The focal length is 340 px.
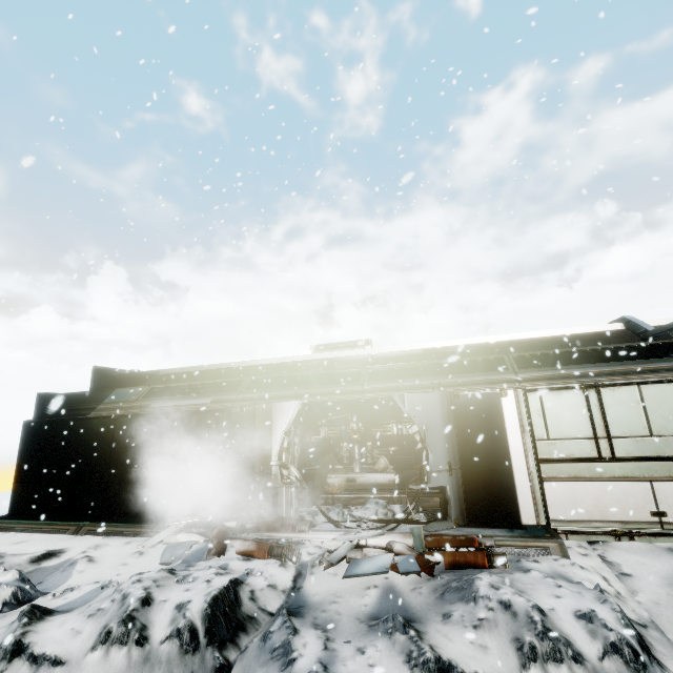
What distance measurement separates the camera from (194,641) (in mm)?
4074

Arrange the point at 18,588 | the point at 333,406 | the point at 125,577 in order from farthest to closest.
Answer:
the point at 333,406
the point at 125,577
the point at 18,588

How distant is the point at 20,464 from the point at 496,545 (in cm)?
1322

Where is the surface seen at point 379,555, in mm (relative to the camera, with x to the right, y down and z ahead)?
(729, 3754, 5762)

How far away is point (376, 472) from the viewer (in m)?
13.9

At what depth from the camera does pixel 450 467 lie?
23.3 ft

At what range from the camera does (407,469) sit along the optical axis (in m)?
14.0

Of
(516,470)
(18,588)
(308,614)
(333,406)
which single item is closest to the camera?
(308,614)

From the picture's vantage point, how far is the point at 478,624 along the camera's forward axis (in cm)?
385

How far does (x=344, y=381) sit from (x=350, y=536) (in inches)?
304

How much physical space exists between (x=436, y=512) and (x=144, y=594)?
5953mm

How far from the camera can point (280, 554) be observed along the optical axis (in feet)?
19.9

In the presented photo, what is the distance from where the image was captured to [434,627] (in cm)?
403

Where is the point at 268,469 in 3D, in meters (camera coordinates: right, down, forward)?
(-1.59, 3.12, 7.89)

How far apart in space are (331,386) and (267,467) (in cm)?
252

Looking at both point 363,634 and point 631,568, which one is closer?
point 363,634

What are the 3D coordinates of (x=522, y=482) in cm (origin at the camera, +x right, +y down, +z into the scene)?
(382, 300, 693)

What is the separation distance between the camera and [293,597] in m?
5.34

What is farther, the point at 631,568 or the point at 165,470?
the point at 165,470

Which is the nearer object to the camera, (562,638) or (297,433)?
(562,638)

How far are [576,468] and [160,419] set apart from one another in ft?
32.7

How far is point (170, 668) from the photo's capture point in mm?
3881

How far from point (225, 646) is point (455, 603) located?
295 cm
